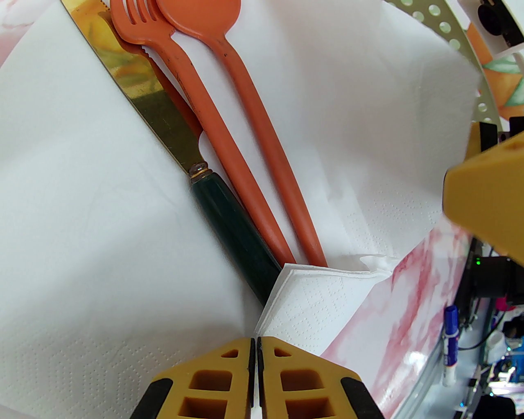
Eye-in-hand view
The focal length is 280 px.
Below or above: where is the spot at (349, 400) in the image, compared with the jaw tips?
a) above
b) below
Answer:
b
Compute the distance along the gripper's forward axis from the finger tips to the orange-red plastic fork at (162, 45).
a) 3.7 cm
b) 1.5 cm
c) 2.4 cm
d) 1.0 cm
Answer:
a
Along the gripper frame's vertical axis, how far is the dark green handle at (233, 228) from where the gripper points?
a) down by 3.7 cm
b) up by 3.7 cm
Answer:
b
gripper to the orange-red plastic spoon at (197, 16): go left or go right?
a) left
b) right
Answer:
a
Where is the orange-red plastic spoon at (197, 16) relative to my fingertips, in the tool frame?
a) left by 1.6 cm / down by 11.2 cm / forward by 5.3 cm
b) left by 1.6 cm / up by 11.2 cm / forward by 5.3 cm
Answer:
b
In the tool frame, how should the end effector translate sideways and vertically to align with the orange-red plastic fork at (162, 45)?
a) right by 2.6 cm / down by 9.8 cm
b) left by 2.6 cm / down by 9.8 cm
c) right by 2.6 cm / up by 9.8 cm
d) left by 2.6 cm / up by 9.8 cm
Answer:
d
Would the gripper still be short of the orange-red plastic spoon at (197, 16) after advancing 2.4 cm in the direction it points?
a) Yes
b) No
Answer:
a
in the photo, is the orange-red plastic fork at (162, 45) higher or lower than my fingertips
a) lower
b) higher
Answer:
b
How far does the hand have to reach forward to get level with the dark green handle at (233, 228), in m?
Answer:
0.015 m
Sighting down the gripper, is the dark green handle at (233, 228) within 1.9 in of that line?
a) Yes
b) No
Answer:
a
